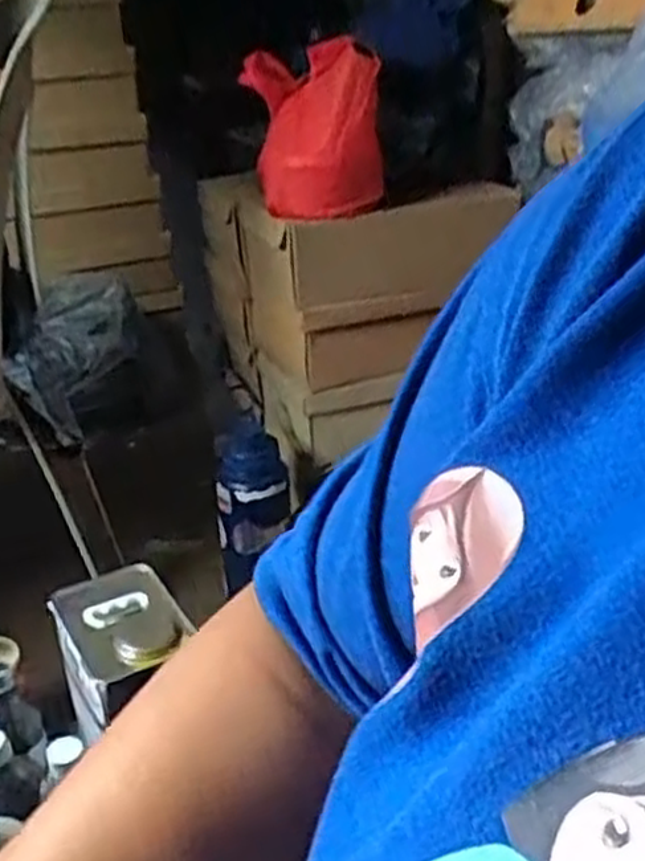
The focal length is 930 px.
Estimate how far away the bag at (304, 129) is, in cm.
107.3
